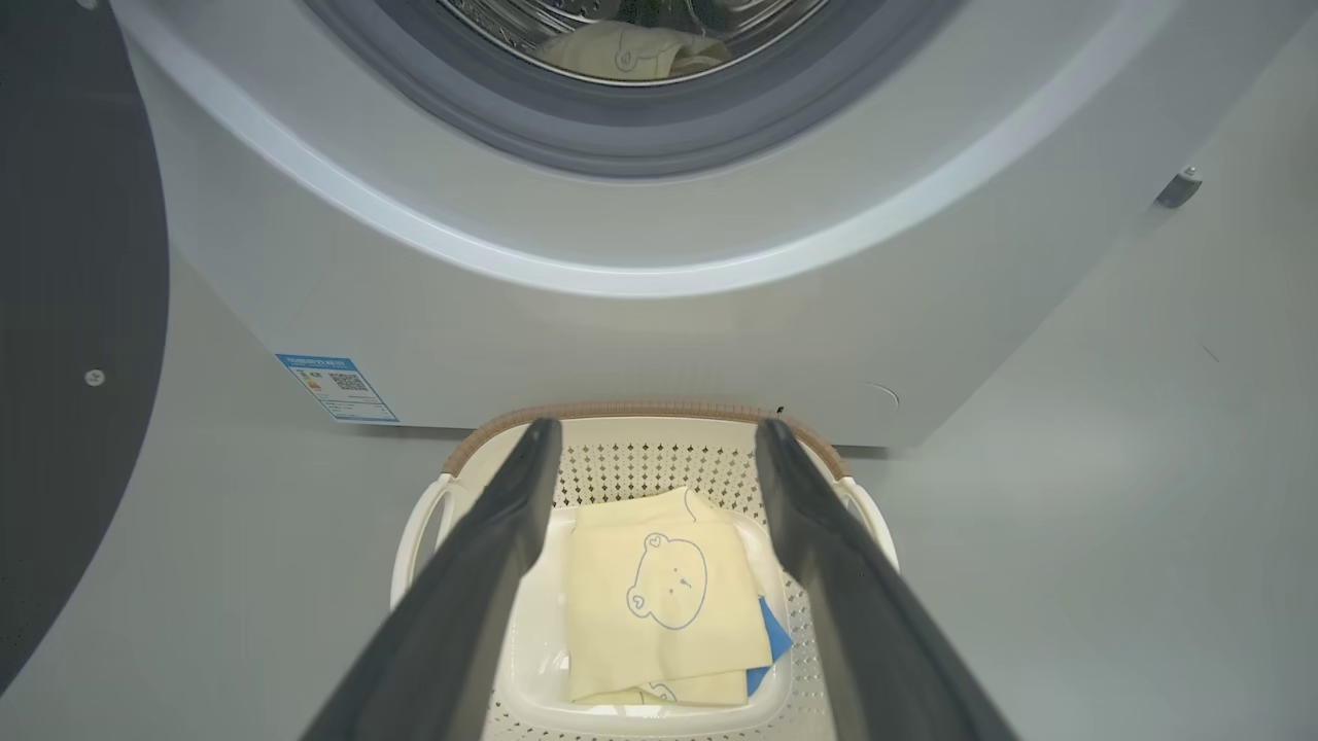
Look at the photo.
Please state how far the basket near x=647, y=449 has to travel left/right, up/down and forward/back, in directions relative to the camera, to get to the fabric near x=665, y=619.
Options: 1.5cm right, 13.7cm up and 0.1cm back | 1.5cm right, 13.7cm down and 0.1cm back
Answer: 1.5cm right, 13.7cm down and 0.1cm back
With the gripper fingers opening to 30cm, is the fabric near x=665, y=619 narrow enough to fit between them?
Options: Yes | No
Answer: Yes
